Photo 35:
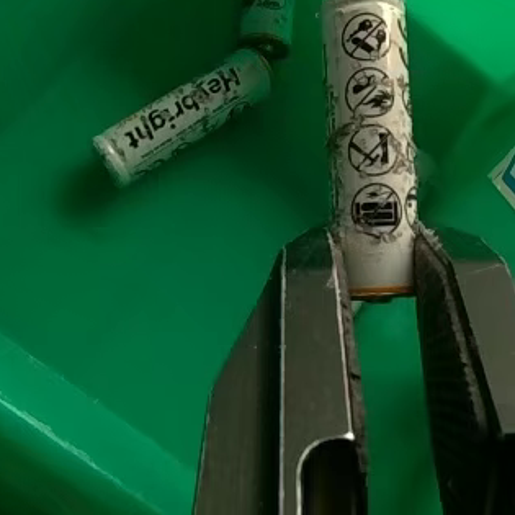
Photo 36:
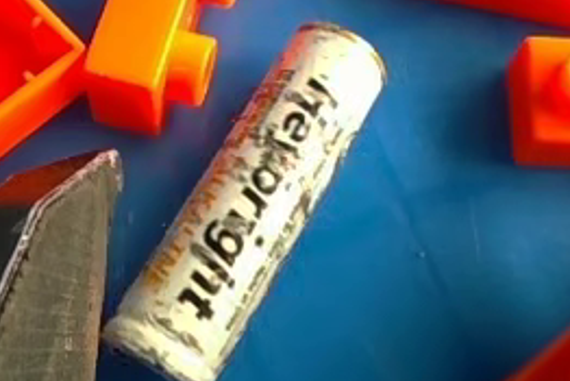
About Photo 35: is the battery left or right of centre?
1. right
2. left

2

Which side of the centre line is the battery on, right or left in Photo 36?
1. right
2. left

2

